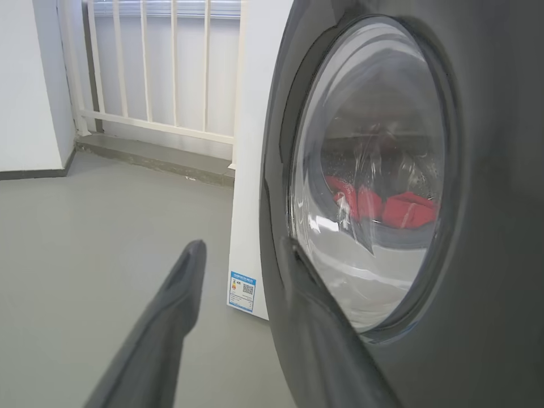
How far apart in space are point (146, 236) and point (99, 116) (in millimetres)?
985

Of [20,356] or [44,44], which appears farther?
[44,44]

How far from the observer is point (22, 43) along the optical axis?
42.11 inches

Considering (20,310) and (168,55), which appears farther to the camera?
(168,55)

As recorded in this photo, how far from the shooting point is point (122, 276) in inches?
29.78

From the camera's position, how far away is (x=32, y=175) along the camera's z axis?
128.5 cm

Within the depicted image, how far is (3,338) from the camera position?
20.86 inches

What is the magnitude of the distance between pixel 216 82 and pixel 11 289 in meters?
1.039

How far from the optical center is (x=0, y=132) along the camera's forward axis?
1.166 meters

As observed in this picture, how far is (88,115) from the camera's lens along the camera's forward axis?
1491 millimetres

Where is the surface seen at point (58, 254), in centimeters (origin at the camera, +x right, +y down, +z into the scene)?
(-66.8, 16.1, 79.8)

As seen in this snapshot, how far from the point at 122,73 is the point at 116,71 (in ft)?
0.170

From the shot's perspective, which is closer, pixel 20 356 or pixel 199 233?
pixel 20 356

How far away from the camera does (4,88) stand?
43.60 inches

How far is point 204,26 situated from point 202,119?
1.299ft

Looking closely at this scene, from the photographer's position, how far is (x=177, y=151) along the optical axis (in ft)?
4.813

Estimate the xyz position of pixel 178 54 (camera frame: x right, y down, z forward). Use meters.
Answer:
(-0.424, -0.673, 1.191)

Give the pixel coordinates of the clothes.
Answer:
(387, 207)
